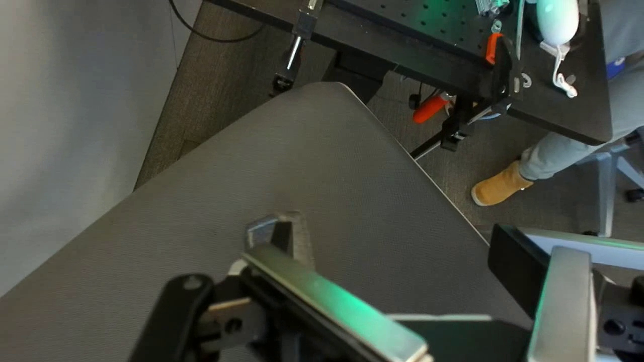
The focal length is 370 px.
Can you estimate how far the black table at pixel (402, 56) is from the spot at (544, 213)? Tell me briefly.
About 122.1 centimeters.
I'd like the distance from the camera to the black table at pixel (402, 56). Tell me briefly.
40.5 centimeters or so.
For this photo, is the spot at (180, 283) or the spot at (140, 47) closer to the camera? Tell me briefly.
Pretty sure it's the spot at (180, 283).
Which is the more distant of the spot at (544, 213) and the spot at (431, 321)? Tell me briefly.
My answer is the spot at (544, 213).
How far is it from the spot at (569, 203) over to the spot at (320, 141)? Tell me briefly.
roughly 138.6 centimeters
